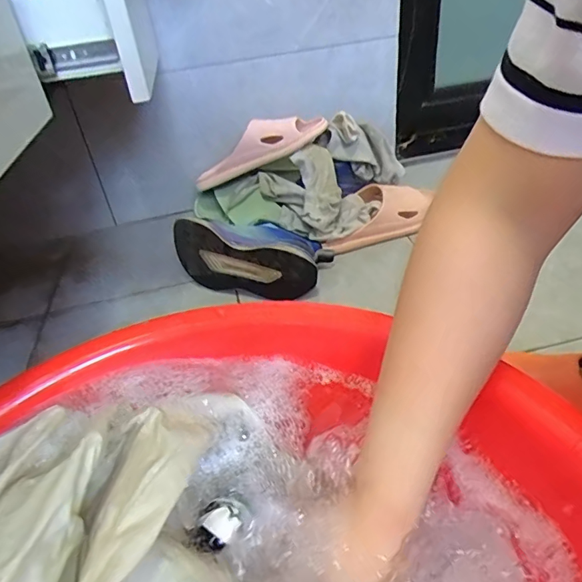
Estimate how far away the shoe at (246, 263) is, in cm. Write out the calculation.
Opposite edges: (175, 251), (317, 267)
Physical span across the view ≈ 22.1 cm
Span in pixels = √((317 - 175)² + (267 - 251)²) = 143 px
Focal length ≈ 460 px
Depth = focal length × physical span / span in pixels = 460 × 22.1 / 143 = 71.1 cm
